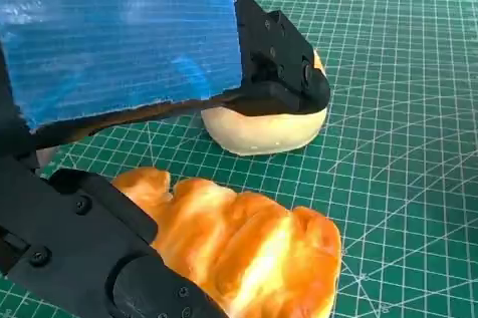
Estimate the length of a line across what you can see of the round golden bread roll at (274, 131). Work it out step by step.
True span ≈ 6.3 cm
Opposite edges: (207, 131), (318, 132)
Span in the image = √((318 - 207)² + (132 - 131)²) = 111 px
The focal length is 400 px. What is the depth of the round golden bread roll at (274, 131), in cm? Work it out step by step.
Distance = focal length · true span / span in the image = 400 · 6.3 / 111 = 22.7 cm
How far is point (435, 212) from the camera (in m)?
0.201
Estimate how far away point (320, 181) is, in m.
0.219
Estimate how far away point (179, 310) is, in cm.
9.3
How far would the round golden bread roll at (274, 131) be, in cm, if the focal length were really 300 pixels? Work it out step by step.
Distance = focal length · true span / span in the image = 300 · 6.3 / 111 = 17.0 cm
